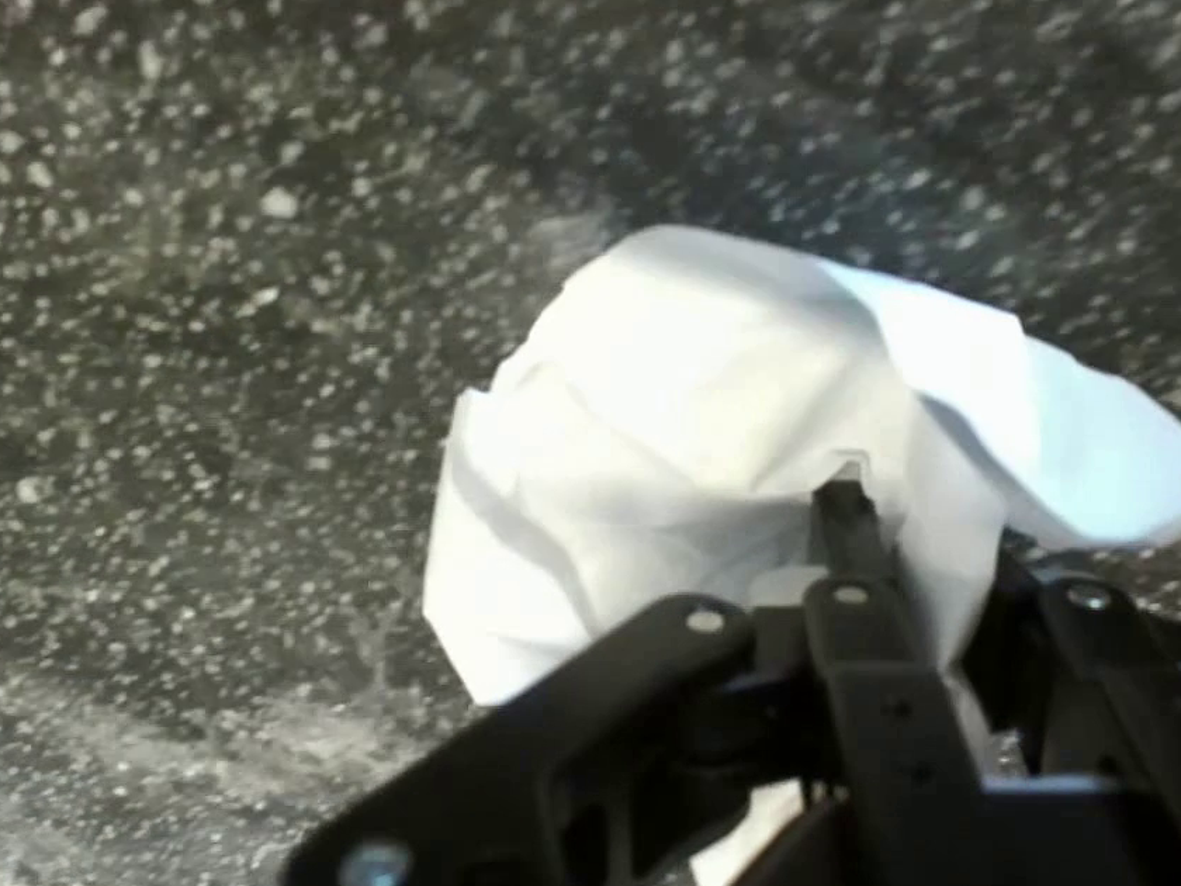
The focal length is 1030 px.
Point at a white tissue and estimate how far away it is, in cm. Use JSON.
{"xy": [734, 370], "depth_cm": 15.2}
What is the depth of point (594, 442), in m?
0.159
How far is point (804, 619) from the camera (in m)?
0.122
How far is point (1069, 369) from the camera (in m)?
0.146
